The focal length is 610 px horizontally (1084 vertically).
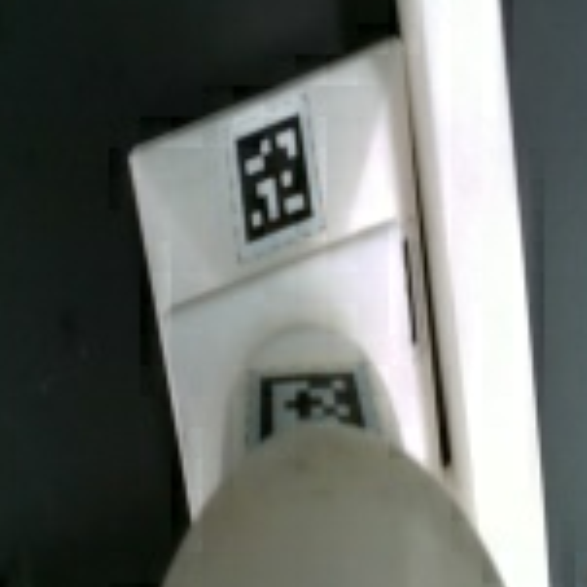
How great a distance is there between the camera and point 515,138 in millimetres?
199

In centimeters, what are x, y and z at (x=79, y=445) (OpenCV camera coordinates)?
(-7.4, 2.9, 20.9)

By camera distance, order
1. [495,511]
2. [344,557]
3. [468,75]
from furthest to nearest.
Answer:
[495,511]
[468,75]
[344,557]

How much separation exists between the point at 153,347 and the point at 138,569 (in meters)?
0.048

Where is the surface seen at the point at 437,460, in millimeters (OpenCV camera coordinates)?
(47, 31, 202)

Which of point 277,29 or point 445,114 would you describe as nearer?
point 445,114

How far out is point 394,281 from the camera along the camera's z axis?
0.140m

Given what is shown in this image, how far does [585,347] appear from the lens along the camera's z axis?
0.212 metres

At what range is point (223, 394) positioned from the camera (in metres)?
0.143

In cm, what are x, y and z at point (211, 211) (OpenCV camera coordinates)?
(-2.4, -1.4, 18.1)

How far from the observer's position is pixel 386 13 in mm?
190

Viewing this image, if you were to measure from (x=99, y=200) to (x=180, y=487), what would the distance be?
6.2 centimetres

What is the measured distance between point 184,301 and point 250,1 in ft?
0.183

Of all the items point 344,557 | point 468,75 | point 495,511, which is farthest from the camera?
point 495,511

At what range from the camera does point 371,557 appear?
0.081 meters

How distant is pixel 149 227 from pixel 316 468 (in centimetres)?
11.2

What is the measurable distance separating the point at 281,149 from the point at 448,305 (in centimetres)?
5.5

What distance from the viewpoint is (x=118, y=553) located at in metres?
0.216

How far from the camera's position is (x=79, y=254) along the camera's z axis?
0.198m

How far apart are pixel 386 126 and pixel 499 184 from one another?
33 mm

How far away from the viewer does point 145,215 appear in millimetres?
186

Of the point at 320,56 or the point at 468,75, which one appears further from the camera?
the point at 320,56
